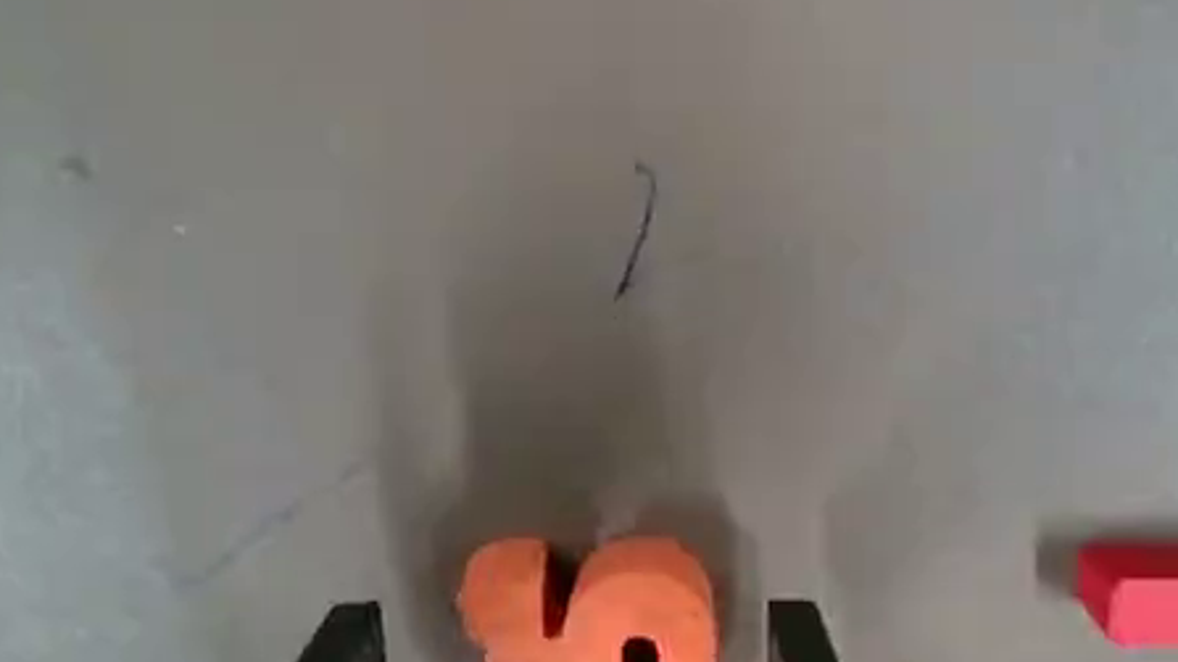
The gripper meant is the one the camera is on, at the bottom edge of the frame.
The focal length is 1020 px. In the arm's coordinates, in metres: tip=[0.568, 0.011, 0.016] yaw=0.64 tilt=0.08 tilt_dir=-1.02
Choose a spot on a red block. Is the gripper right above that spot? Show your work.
Red block: pixel (1152, 592)
Spot straight below the gripper: (583, 636)
Gap right in the image ~ 0.088 m
Gap up in the image ~ 0.006 m
Image right, in the arm's axes = (cos(yaw), sin(yaw)) = (cos(0.64), sin(0.64)) = (0.802, 0.597)
Image up, in the arm's axes = (-sin(yaw), cos(yaw)) = (-0.597, 0.802)
Move = gap right * image right + gap up * image up = 0.088 * (0.802, 0.597) + 0.006 * (-0.597, 0.802) = (0.067, 0.057) m
New position = tip + move = (0.568, 0.011) + (0.067, 0.057) = (0.635, 0.068) m
Distance to move = sqrt(0.067**2 + 0.057**2) = 0.088 m
Lined up (within 0.02 m)? 0.088 >= 0.02, so no
